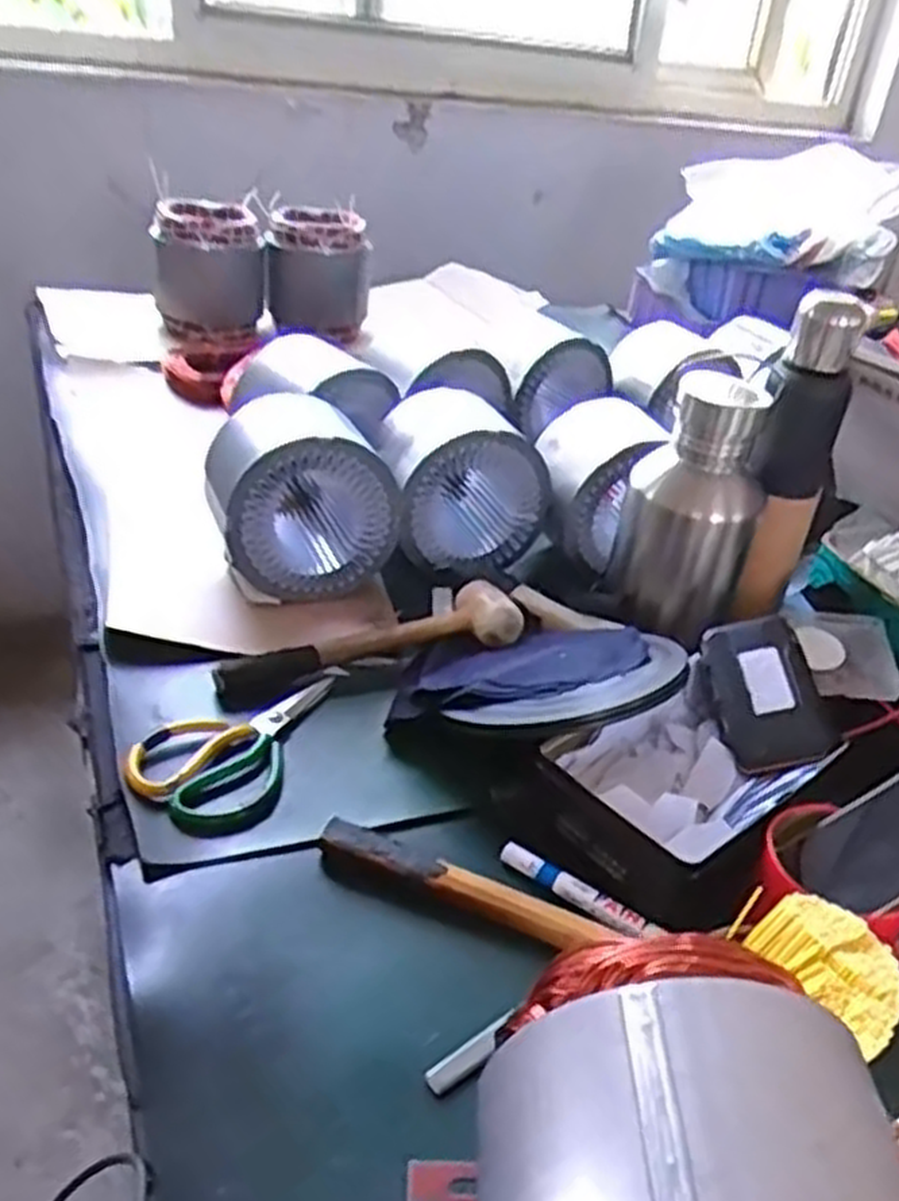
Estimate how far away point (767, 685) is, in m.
0.733
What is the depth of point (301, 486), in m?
0.822
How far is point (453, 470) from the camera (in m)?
0.867
